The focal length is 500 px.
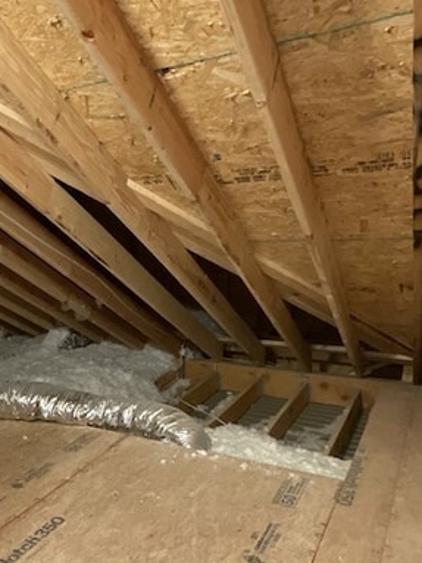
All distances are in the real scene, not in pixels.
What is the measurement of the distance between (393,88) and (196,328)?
8.05ft

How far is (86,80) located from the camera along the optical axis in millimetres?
1659

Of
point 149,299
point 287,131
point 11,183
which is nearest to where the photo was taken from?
point 287,131

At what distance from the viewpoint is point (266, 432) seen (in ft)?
9.17

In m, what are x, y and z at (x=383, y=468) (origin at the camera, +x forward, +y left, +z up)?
(2.44, -0.78, -0.90)

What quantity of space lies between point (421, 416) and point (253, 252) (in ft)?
4.75

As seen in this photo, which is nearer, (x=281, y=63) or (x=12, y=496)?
(x=281, y=63)

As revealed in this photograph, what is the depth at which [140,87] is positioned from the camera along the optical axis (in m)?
1.56

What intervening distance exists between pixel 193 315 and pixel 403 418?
164cm

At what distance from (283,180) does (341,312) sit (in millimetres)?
1228

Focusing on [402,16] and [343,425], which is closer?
[402,16]

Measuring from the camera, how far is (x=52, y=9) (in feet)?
4.70

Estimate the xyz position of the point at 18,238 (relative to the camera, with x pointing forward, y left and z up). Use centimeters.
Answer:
(271, 109, 23)

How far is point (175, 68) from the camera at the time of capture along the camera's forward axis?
161 cm

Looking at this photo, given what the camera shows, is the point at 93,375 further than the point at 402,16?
Yes

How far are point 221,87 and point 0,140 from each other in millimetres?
956

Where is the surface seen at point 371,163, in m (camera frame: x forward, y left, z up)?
(1.91, -0.51, 0.37)

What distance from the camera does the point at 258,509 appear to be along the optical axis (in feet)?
6.56

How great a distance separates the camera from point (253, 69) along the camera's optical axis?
4.66 ft

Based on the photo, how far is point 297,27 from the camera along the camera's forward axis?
4.87ft

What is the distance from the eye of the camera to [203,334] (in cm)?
394

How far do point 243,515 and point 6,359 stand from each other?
114 inches

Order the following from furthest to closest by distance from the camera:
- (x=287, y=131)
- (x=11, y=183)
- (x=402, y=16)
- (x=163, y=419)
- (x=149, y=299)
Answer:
(x=149, y=299)
(x=163, y=419)
(x=11, y=183)
(x=287, y=131)
(x=402, y=16)
